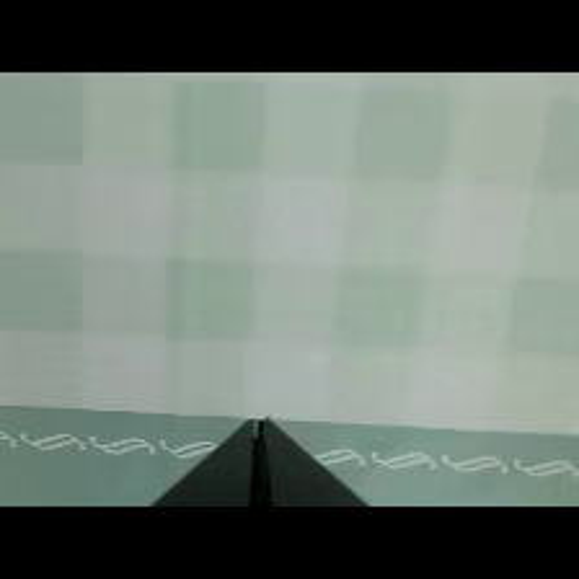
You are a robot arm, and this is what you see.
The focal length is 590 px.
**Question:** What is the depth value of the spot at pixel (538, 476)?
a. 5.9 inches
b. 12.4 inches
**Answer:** b.

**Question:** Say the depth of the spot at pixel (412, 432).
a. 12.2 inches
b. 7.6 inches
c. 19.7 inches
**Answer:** a.

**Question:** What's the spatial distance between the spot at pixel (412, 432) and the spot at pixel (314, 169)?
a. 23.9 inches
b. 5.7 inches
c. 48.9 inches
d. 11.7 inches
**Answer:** b.

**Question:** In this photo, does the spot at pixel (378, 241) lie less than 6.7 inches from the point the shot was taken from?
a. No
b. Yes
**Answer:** a.

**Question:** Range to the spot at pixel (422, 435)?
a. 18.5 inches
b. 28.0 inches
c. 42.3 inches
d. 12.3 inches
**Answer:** d.

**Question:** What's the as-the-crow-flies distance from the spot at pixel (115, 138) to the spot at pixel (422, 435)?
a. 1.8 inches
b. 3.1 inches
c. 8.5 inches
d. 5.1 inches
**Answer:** c.

